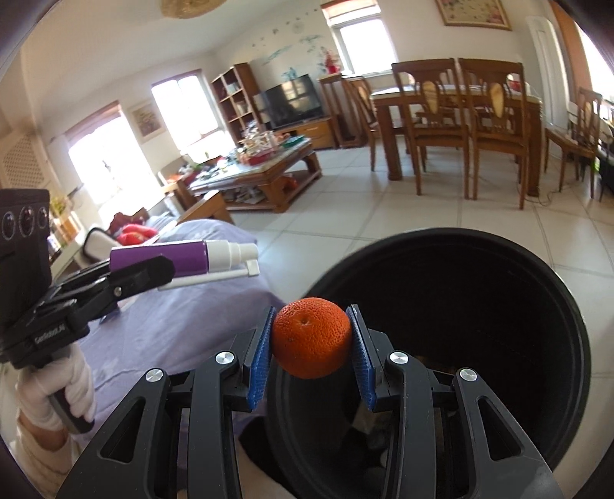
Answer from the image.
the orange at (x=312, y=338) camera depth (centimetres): 9
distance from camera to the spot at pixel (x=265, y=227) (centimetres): 199
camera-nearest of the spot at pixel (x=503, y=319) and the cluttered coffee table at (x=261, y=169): spot at pixel (x=503, y=319)
